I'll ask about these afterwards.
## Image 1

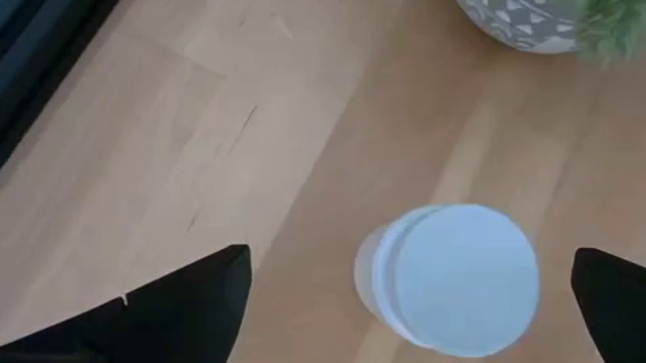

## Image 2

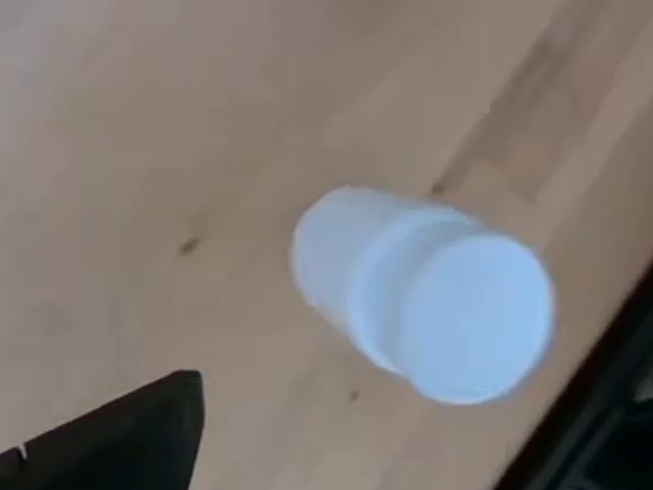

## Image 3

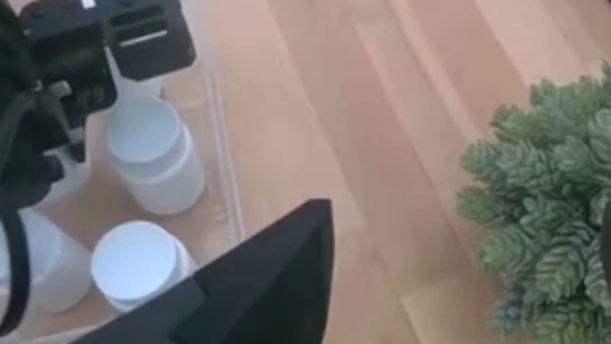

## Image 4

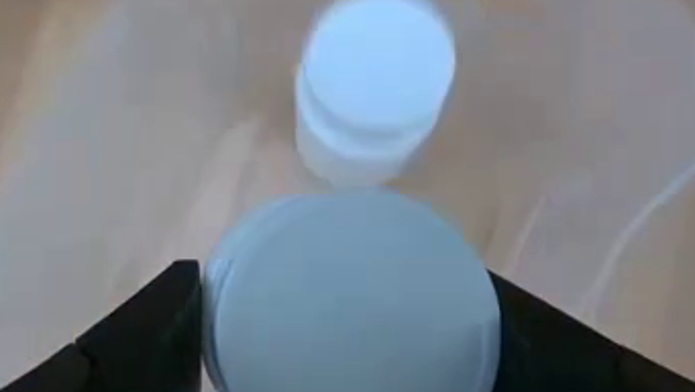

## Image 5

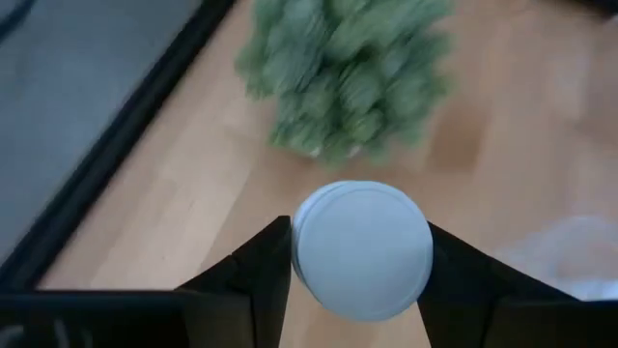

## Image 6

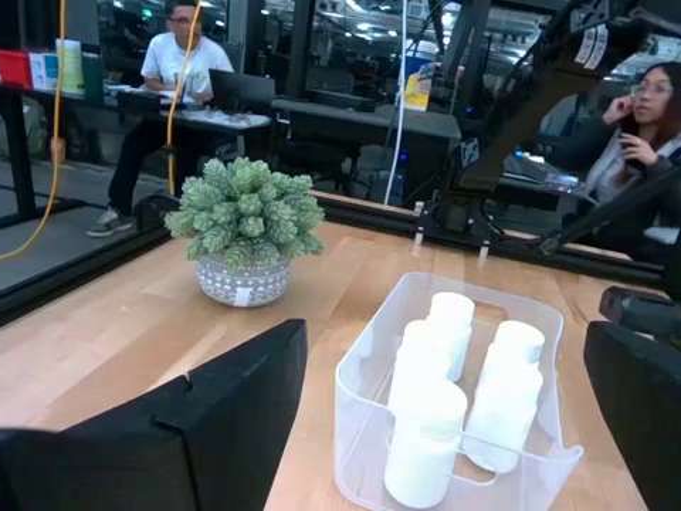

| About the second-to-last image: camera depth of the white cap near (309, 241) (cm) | 8.5 |
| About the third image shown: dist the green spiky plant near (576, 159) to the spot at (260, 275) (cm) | 20.7 |
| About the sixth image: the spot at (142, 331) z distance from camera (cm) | 42.2 |
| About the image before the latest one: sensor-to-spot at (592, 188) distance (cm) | 29.8 |
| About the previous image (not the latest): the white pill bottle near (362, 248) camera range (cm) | 8.4 |
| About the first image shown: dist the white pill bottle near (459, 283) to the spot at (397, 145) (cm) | 8.9 |
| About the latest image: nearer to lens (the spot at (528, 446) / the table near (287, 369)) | table near (287, 369) |
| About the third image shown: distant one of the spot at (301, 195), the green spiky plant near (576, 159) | spot at (301, 195) |
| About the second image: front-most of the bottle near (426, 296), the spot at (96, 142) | bottle near (426, 296) |
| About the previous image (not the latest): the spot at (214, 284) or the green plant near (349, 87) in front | spot at (214, 284) |
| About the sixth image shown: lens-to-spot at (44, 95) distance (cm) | 217.8 |
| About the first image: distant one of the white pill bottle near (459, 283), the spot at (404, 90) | spot at (404, 90) |
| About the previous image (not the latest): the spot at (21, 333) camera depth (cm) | 3.8 |
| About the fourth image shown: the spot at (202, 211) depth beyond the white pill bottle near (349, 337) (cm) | 14.5 |
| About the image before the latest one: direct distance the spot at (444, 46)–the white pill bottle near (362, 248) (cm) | 17.3 |
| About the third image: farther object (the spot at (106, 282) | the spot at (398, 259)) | spot at (398, 259) |
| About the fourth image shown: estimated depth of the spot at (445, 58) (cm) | 16.7 |
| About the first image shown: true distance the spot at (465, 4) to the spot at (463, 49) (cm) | 2.2 |
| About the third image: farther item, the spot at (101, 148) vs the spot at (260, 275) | spot at (101, 148) |
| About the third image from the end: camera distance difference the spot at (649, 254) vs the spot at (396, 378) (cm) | 15.2 |
